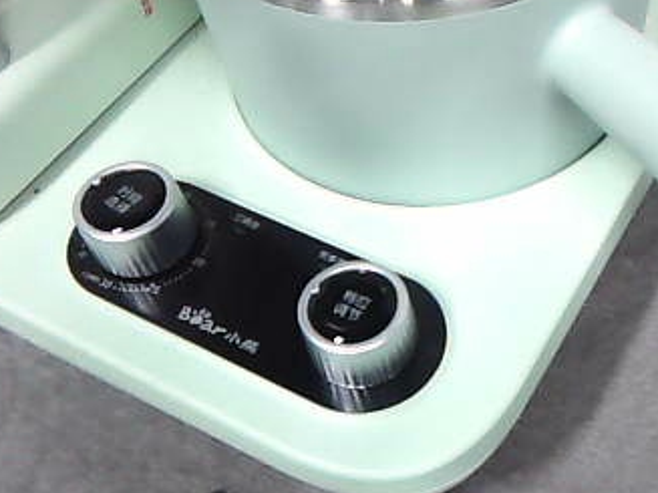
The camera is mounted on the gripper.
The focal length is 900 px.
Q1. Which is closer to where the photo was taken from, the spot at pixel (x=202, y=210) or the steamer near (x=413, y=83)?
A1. the steamer near (x=413, y=83)

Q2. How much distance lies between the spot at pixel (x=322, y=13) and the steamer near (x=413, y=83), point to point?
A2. approx. 32 mm

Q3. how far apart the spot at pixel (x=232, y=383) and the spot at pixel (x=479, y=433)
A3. approx. 76 mm

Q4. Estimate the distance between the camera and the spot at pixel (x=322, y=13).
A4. approx. 250 mm

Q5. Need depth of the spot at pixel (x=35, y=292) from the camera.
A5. approx. 309 mm

